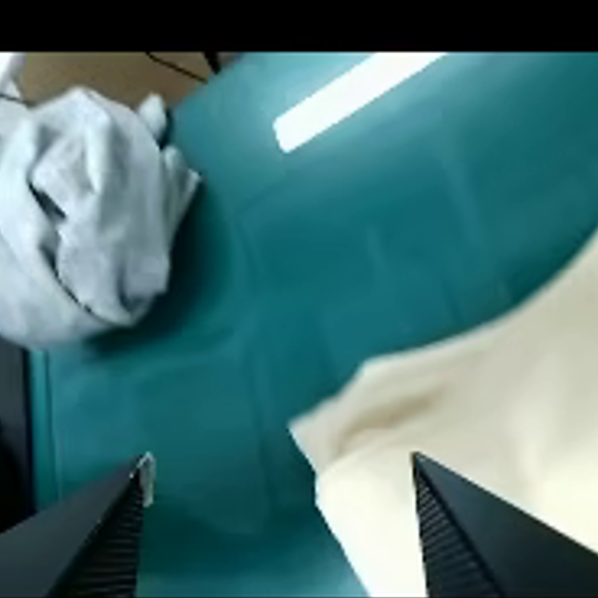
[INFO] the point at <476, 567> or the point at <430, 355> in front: the point at <476, 567>
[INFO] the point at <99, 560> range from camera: 12.7 cm
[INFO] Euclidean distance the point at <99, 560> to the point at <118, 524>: 1.1 cm
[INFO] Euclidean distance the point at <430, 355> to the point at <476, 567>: 22.6 cm
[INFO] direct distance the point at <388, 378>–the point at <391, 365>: 0.6 cm
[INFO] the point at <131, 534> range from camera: 14.7 cm
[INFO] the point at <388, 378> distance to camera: 35.4 cm
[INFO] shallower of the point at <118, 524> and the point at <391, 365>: the point at <118, 524>
